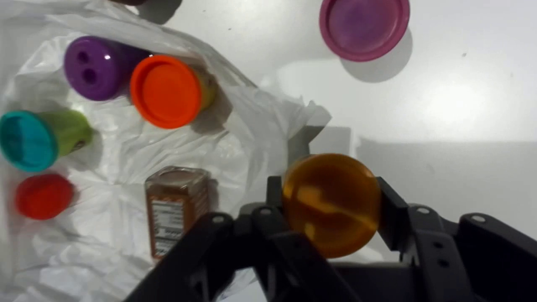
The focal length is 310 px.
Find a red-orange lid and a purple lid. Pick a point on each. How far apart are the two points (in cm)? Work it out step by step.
Red-orange lid: pixel (168, 92), depth ≈ 21.7 cm
Purple lid: pixel (94, 69), depth ≈ 21.6 cm
Gap across the image ≈ 5.4 cm
Depth gap = 21.7 − 21.6 = 0.1 cm
Total distance = √(gap across the image² + depth gap²) = √(5.4² + 0.1²) = 5.4 cm
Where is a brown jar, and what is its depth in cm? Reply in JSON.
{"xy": [176, 209], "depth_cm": 25.2}
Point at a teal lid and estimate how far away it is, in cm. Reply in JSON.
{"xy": [29, 140], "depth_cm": 25.1}
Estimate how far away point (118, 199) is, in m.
0.30
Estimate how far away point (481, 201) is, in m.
0.25
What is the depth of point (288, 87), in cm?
25.3
